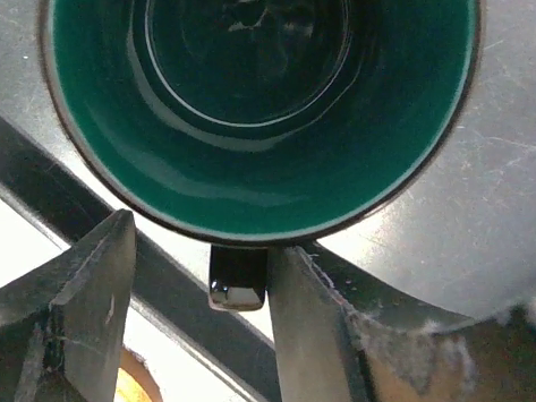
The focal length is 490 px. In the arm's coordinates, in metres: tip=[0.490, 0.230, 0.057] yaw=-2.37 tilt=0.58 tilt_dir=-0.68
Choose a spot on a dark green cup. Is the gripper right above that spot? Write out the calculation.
Dark green cup: at (261, 26)
Going straight down, the gripper lands at: (209, 166)
Error right in the picture ≈ 0.018 m
Error up in the picture ≈ 0.055 m
Picture right, in the arm's axes = (cos(yaw), sin(yaw)) = (cos(-2.37), sin(-2.37)) = (-0.717, -0.697)
Picture up, in the arm's axes = (-sin(yaw), cos(yaw)) = (0.697, -0.717)
Move = error right · picture right + error up · picture up = 0.018 · (-0.717, -0.697) + 0.055 · (0.697, -0.717) = (0.025, -0.052) m
New position = tip + move = (0.490, 0.230) + (0.025, -0.052) = (0.515, 0.178) m
Length of the move = √(0.025² + (-0.052)²) = 0.058 m
Lined up (within 0.02 m)? 0.058 ≥ 0.02, so no
